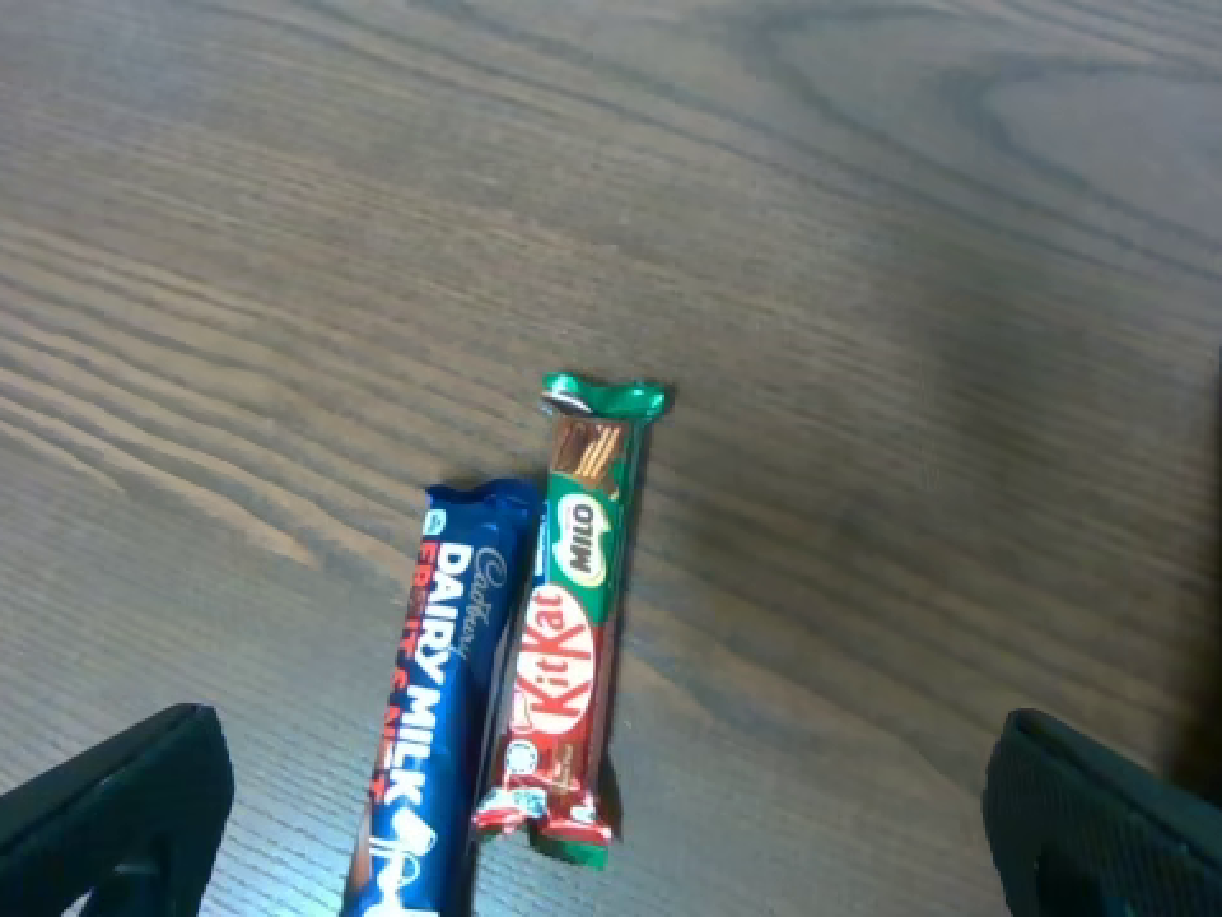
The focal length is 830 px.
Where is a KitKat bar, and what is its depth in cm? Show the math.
Location: (551, 750)
Endpoints: (539, 847), (614, 385)
Span in the image = sqrt((614 - 539)^2 + (847 - 385)^2) = 468 px
Real span: about 13.7 cm
Depth = focal length * real span / span in the image = 830 * 13.7 / 468 = 24.3 cm
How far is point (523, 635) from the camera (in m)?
0.237
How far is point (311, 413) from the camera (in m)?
0.285
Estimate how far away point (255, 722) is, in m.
0.253
